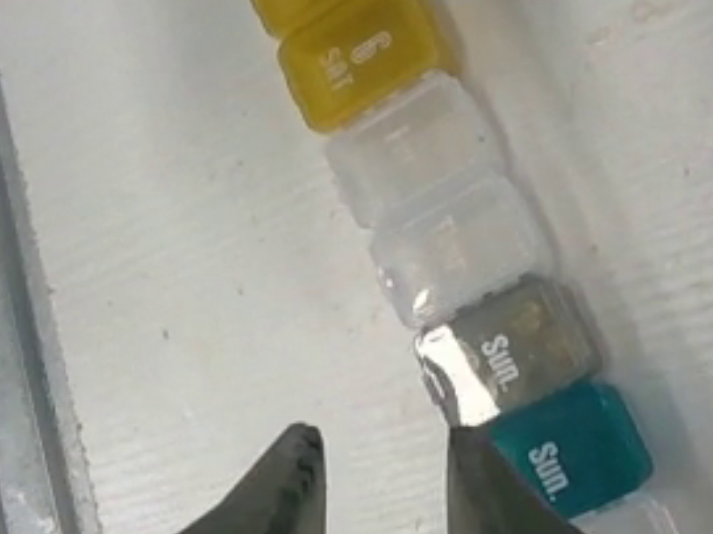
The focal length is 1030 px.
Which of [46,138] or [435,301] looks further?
[46,138]

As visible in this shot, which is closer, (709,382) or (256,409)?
(709,382)

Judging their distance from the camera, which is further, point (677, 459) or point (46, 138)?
point (46, 138)

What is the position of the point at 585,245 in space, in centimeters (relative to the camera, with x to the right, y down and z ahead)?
(5.9, -0.5, 26.2)

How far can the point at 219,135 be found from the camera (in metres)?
0.310

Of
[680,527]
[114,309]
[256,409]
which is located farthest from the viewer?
[114,309]

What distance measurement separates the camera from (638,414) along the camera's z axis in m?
0.252

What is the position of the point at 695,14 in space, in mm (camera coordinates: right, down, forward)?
(85, -63, 255)

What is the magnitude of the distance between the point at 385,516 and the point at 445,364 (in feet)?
0.178

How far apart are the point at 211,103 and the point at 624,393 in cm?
14.8

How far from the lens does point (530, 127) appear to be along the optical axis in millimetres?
271

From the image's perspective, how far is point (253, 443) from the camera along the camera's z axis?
0.297 meters

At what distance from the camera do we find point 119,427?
1.042 ft

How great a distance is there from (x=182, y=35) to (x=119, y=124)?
0.034 metres

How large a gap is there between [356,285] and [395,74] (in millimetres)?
60

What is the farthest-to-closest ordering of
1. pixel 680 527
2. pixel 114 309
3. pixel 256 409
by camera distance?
pixel 114 309
pixel 256 409
pixel 680 527

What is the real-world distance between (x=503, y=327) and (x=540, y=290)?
13 millimetres

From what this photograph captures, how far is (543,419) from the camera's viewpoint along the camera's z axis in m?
0.239

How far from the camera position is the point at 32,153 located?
1.113ft

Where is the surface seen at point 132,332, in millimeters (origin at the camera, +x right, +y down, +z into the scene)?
(-69, 21, 318)

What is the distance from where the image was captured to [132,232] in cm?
32.1

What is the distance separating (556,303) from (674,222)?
0.124ft

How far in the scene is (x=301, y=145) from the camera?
299 millimetres
